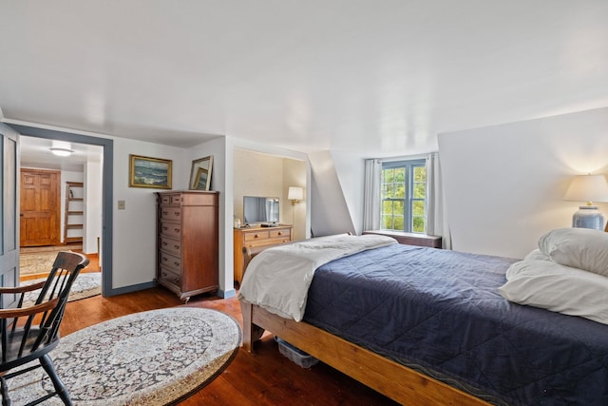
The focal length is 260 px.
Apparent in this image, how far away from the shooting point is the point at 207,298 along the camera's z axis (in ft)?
11.7

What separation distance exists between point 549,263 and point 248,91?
7.50 ft

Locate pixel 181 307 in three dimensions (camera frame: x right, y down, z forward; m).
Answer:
(-1.47, 1.26, 3.19)

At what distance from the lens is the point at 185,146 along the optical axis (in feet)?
14.1

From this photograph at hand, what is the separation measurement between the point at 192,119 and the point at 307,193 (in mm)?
2562

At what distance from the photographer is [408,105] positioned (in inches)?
95.6

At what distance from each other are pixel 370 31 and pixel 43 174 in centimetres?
899

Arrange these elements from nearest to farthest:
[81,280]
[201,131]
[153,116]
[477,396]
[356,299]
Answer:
[477,396]
[356,299]
[153,116]
[201,131]
[81,280]

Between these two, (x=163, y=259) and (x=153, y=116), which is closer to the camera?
(x=153, y=116)

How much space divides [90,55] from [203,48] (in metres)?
0.71

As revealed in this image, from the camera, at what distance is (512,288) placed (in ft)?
4.27

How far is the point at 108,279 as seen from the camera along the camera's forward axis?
3.58m

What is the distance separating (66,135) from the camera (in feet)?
10.7

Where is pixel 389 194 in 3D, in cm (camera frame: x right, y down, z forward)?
(173, -17, 532)

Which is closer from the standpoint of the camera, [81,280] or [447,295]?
[447,295]

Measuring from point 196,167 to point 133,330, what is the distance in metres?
2.39

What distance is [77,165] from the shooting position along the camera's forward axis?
662 centimetres

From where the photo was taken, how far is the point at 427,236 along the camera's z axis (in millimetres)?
4582

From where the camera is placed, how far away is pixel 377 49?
5.03 ft

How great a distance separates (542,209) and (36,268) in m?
7.94

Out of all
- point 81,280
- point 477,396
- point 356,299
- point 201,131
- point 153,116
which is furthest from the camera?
point 81,280

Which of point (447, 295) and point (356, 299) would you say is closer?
point (447, 295)

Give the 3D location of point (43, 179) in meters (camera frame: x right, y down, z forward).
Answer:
(-6.76, -0.62, 6.87)
